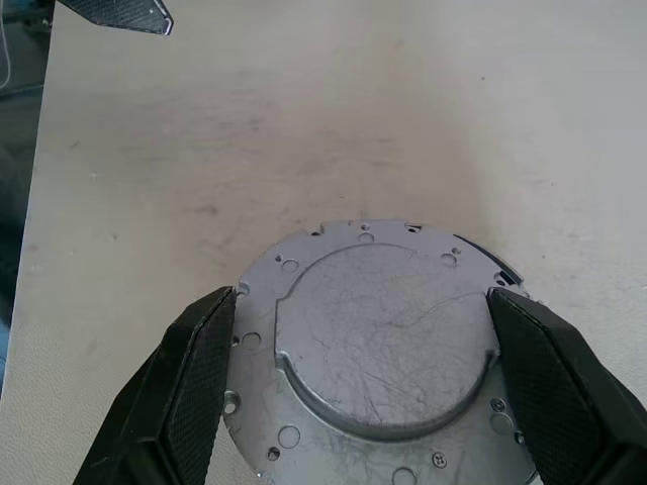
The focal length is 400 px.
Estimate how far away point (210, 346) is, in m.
0.084
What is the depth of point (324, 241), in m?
0.119
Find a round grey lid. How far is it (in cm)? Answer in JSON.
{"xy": [365, 379], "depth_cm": 8.7}
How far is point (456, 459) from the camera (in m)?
0.080
